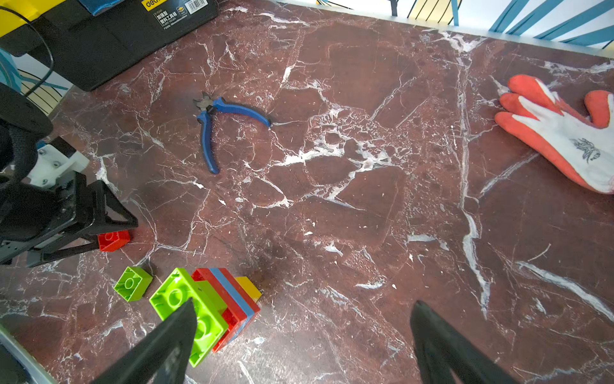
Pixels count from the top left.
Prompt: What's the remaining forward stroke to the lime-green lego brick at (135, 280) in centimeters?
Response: 15.1

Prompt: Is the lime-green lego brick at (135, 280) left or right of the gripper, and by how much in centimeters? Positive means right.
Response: -23.4

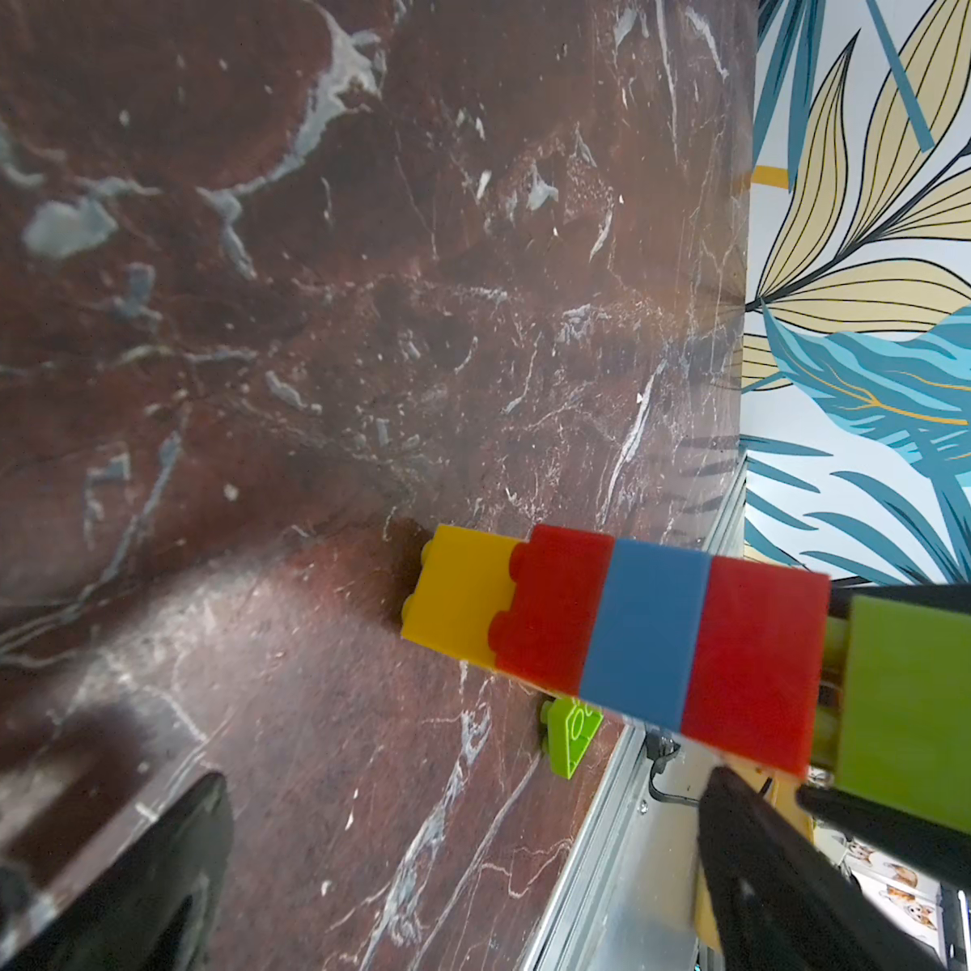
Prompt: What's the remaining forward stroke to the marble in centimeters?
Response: 3.7

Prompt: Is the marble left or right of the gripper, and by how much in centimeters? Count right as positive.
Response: -5.2

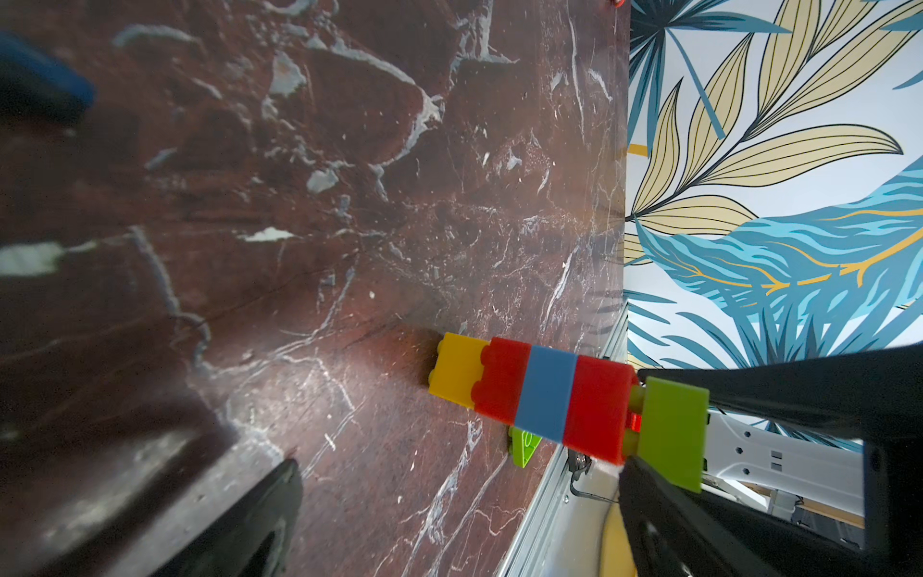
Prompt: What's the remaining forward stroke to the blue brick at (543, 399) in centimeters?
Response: 3.5

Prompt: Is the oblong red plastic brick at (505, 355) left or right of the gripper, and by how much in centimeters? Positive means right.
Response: +2.0

